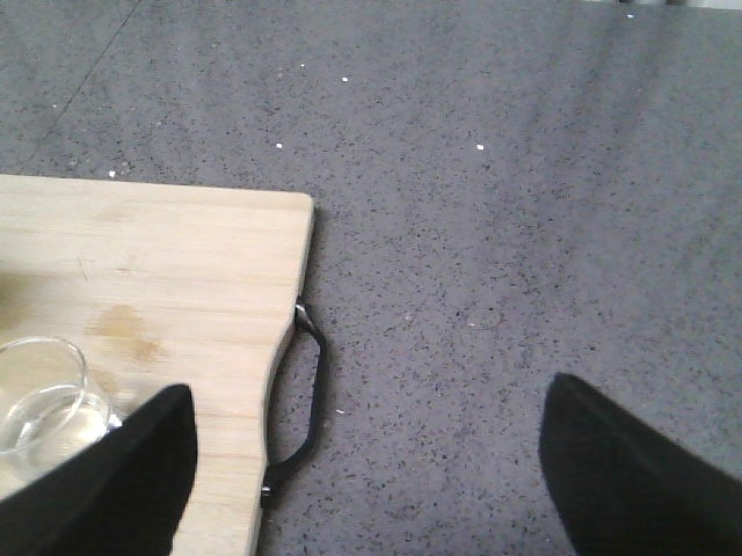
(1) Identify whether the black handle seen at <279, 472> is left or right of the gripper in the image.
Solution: Should be left.
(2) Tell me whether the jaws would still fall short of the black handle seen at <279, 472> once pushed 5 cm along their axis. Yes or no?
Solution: yes
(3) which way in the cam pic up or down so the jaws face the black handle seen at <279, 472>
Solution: Should be down.
